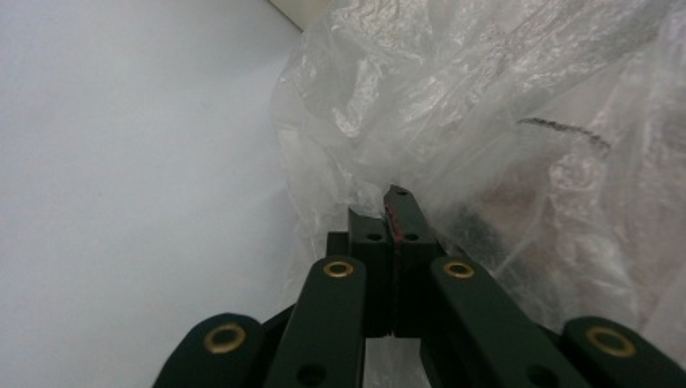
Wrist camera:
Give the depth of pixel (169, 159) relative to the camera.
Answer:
13.8 centimeters
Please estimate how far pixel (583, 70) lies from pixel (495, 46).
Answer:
3.9 centimeters
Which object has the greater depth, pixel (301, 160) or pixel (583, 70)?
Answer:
pixel (583, 70)
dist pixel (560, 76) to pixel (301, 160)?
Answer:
11.7 centimeters
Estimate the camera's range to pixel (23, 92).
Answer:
15.4 centimeters
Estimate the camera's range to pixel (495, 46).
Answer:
15.0 centimeters
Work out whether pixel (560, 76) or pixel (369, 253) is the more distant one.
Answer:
pixel (560, 76)
